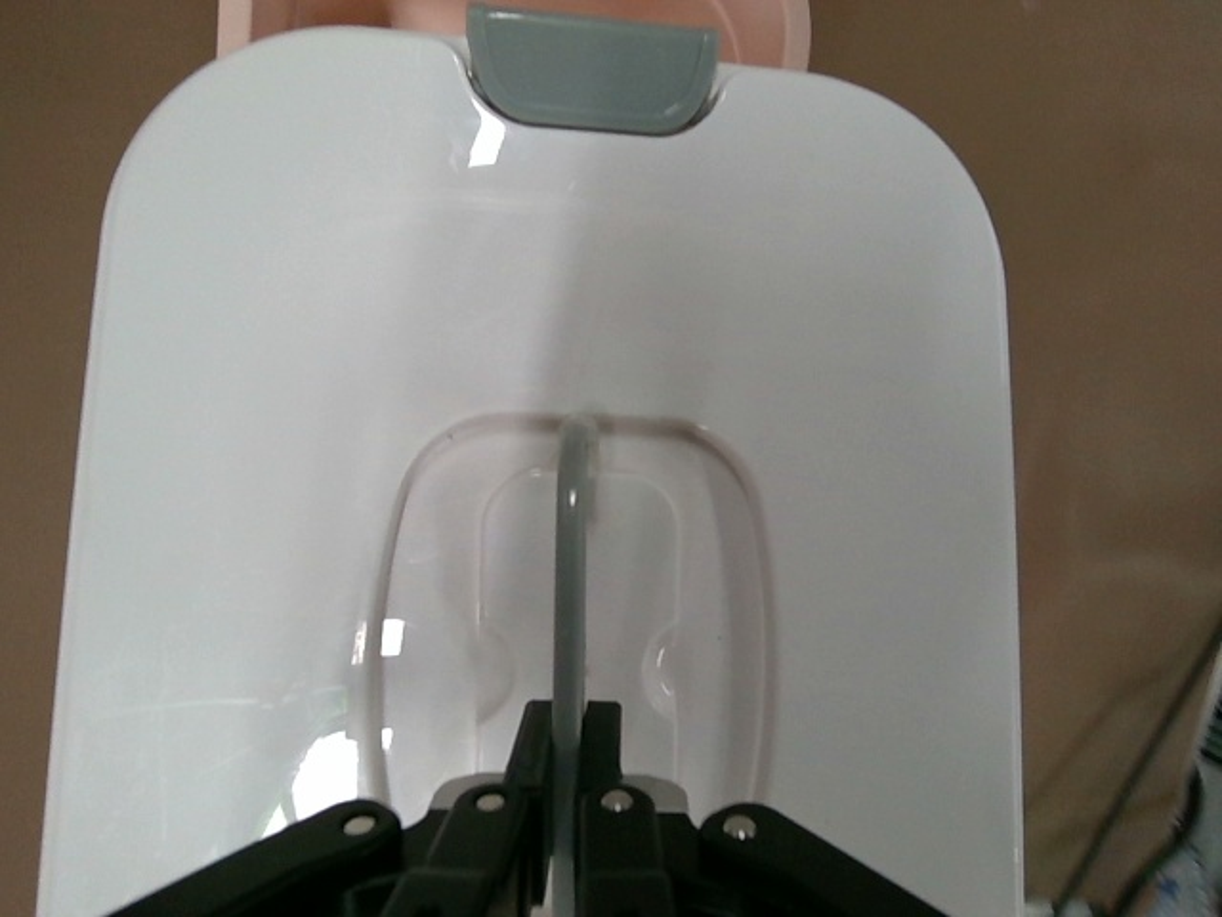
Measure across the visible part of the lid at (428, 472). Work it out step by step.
Physical size ≈ 22.0 cm
Edge pixels: (77, 472), (1012, 472)
Size in the image = 1012 − 77 = 935 px
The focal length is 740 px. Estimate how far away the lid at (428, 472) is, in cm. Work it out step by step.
Depth = focal length × physical size / size in the image = 740 × 22.0 / 935 = 17.4 cm
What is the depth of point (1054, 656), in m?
0.586
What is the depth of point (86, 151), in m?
0.396
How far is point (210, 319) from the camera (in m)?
0.168
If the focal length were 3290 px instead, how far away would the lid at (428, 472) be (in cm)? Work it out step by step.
Depth = focal length × physical size / size in the image = 3290 × 22.0 / 935 = 77.4 cm
